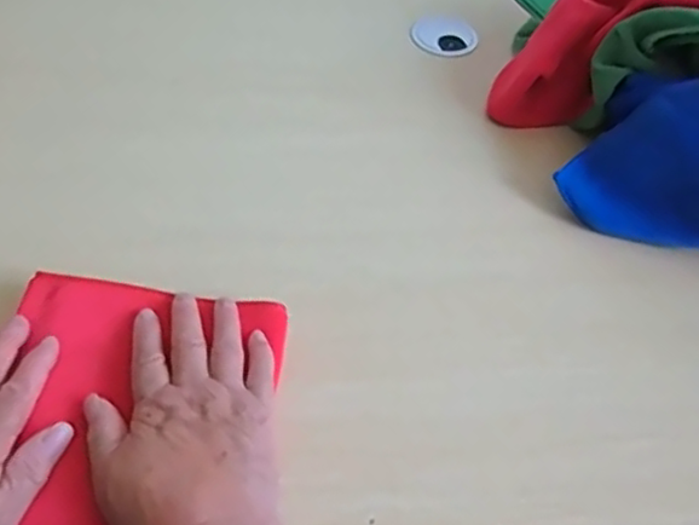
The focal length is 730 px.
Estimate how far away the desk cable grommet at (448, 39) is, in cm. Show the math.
Endpoints: (410, 31), (478, 40)
Physical span ≈ 7.0 cm
Apparent span = sqrt((478 - 410)^2 + (40 - 31)^2) = 69 px
Depth = focal length * physical span / apparent span = 730 * 7.0 / 69 = 74.1 cm
